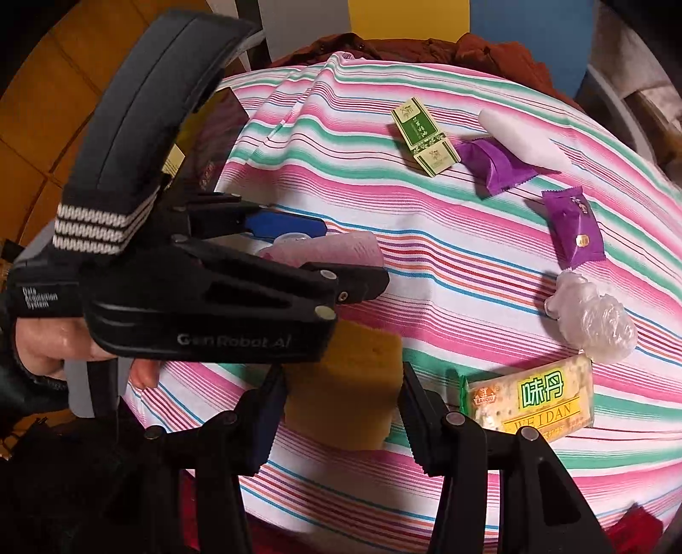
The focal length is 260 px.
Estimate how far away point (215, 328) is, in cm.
6.6
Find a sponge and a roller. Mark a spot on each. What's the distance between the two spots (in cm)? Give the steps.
Sponge: pixel (354, 384), depth ≈ 9.8 cm
Roller: pixel (341, 249), depth ≈ 13.5 cm
Gap in the image plane ≈ 5.8 cm
Depth gap = 13.5 - 9.8 = 3.7 cm
Total distance = sqrt(gap in the image plane^2 + depth gap^2) = sqrt(5.8^2 + 3.7^2) = 6.9 cm
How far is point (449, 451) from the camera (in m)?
0.063
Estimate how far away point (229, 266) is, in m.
0.089
